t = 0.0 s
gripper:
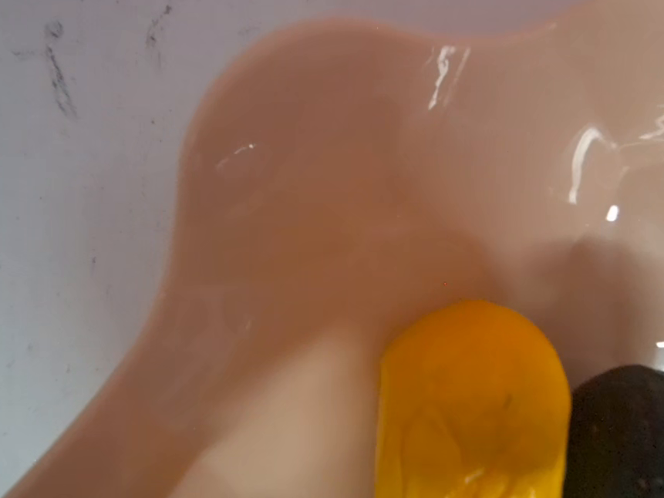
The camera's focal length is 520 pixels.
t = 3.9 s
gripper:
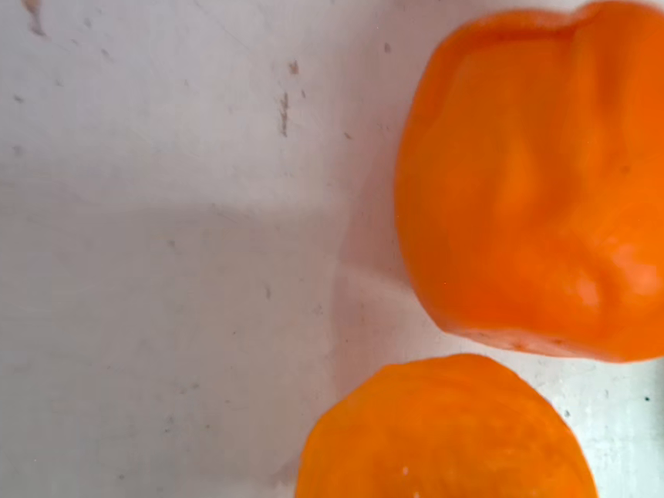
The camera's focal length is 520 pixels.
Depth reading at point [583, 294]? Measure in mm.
81 mm
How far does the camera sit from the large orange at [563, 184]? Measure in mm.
79 mm
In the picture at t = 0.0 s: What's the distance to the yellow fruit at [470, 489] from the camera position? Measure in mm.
105 mm
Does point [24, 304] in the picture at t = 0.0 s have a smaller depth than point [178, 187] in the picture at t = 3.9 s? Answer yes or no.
no
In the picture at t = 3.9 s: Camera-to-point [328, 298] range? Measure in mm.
137 mm
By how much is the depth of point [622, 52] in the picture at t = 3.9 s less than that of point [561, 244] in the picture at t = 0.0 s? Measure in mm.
54 mm
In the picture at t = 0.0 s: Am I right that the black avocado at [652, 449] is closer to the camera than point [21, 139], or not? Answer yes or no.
yes
